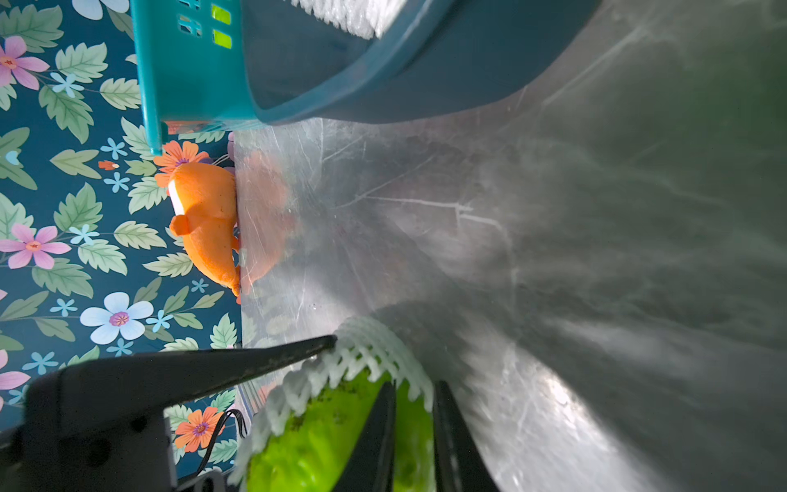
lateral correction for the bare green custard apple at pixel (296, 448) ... left
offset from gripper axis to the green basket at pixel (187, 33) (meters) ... left 0.102; up 0.111
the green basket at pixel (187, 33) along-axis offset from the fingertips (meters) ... 0.089
